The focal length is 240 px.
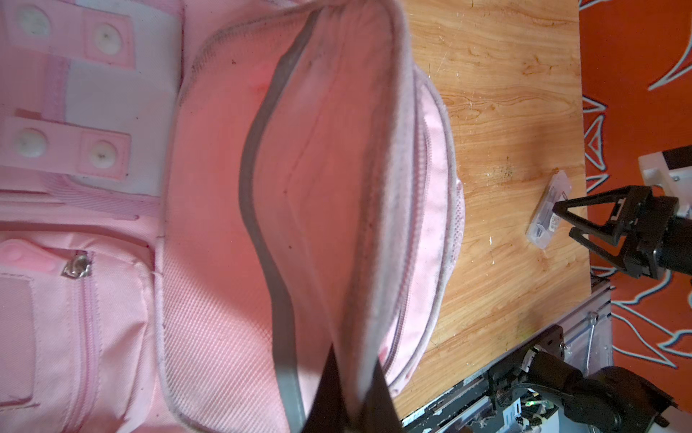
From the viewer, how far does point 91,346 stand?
0.137 metres

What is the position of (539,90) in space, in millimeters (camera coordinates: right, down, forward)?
(326, -191, 420)

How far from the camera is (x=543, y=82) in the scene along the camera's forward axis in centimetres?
42.4

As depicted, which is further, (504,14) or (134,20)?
(504,14)

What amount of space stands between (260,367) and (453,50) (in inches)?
15.60

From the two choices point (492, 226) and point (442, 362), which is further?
point (492, 226)

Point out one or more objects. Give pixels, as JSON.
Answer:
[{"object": "clear plastic case", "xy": [549, 215]}]

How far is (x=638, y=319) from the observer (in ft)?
1.730

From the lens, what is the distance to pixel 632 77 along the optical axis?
0.470 m

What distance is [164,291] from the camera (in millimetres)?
140

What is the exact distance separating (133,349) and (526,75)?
57.0 centimetres

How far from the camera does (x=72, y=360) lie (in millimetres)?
145

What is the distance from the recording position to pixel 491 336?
1.275 feet

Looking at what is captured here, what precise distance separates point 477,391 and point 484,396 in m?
0.016

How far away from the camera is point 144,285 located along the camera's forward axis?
0.461 ft

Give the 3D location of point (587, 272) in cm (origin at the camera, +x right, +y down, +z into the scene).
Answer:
(49.8, 12.5, 51.1)

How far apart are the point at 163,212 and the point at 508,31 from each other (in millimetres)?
503

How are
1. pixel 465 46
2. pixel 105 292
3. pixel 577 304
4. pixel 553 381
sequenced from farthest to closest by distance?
pixel 577 304
pixel 553 381
pixel 465 46
pixel 105 292
